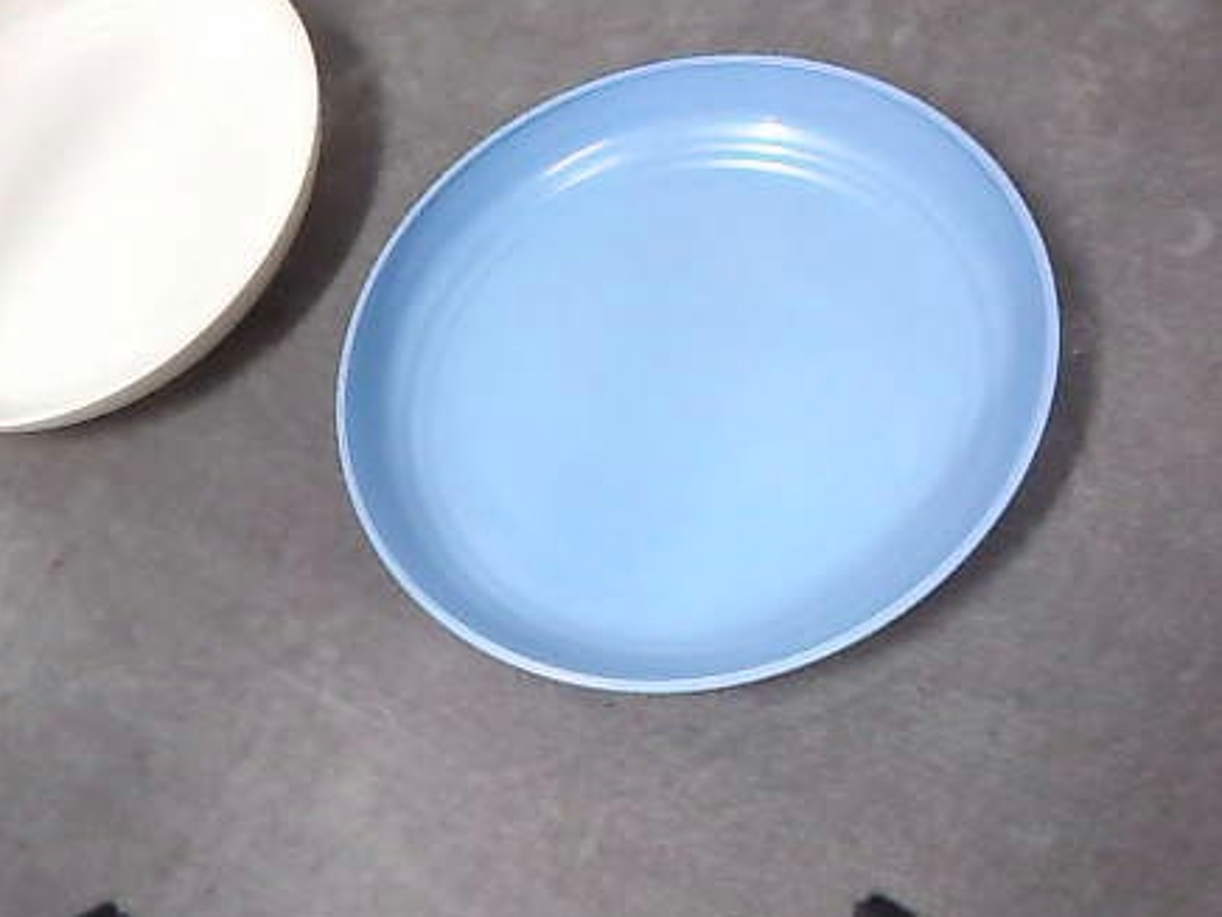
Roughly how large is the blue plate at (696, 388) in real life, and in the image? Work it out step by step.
True size ≈ 19.6 cm
Edge pixels: (363, 516), (1035, 228)
Apparent size = √((1035 - 363)² + (516 - 228)²) = 731 px
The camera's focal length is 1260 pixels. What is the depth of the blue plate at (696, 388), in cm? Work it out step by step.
Depth = focal length · true size / apparent size = 1260 · 19.6 / 731 = 33.8 cm
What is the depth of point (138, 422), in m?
0.428
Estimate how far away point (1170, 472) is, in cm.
33.2
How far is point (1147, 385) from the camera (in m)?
0.341
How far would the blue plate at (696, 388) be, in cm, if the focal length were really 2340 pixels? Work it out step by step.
Depth = focal length · true size / apparent size = 2340 · 19.6 / 731 = 62.7 cm
